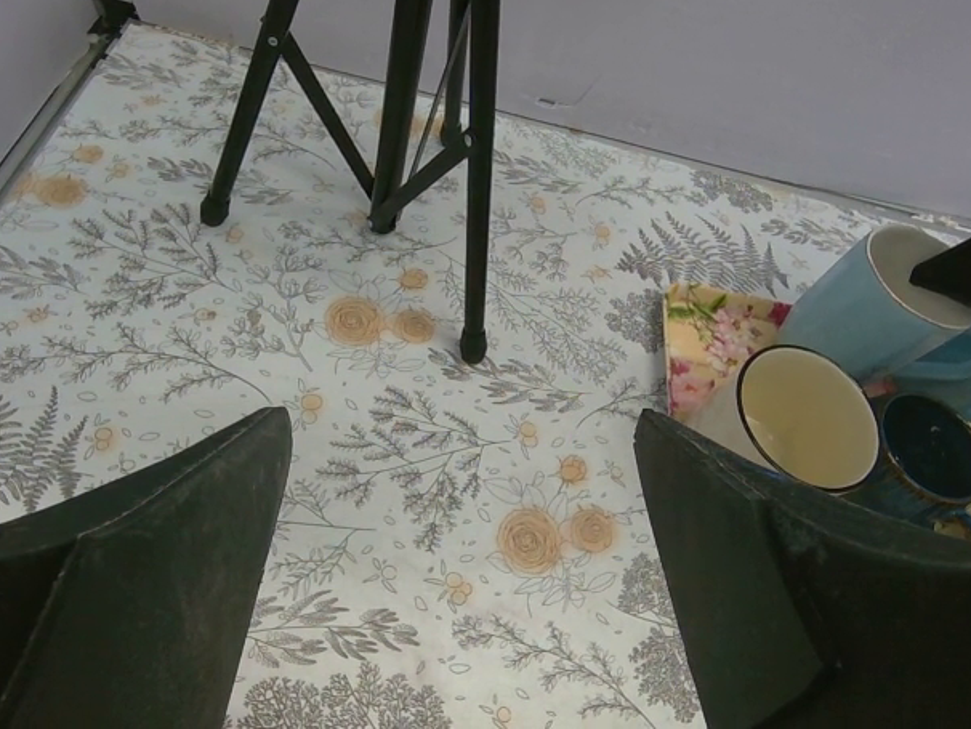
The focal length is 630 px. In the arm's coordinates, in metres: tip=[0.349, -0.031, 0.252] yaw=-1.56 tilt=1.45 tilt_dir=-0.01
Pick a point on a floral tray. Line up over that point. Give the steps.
Floral tray: at (715, 327)
Where the gripper would land: (371, 609)
Error right in the picture ≈ 0.242 m
Error up in the picture ≈ 0.212 m
Picture right, in the arm's axes = (cos(yaw), sin(yaw)) = (cos(-1.56), sin(-1.56)) = (0.011, -1.000)
Picture up, in the arm's axes = (-sin(yaw), cos(yaw)) = (1.000, 0.011)
Move = error right × picture right + error up × picture up = 0.242 × (0.011, -1.000) + 0.212 × (1.000, 0.011) = (0.215, -0.240) m
Target = tip + move = (0.349, -0.031) + (0.215, -0.240) = (0.564, -0.271) m
Length of the move = √(0.215² + (-0.240)²) = 0.322 m
Lined up before the move (within 0.02 m)? 0.322 ≥ 0.02, so no
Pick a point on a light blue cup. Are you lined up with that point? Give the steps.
Light blue cup: at (861, 316)
Where the gripper would land: (371, 609)
Error right in the picture ≈ 0.286 m
Error up in the picture ≈ 0.171 m
Picture right, in the arm's axes = (cos(yaw), sin(yaw)) = (cos(-1.56), sin(-1.56)) = (0.011, -1.000)
Picture up, in the arm's axes = (-sin(yaw), cos(yaw)) = (1.000, 0.011)
Move = error right × picture right + error up × picture up = 0.286 × (0.011, -1.000) + 0.171 × (1.000, 0.011) = (0.174, -0.284) m
Target = tip + move = (0.349, -0.031) + (0.174, -0.284) = (0.523, -0.315) m
Length of the move = √(0.174² + (-0.284)²) = 0.333 m
Lined up (within 0.02 m)? 0.333 ≥ 0.02, so no
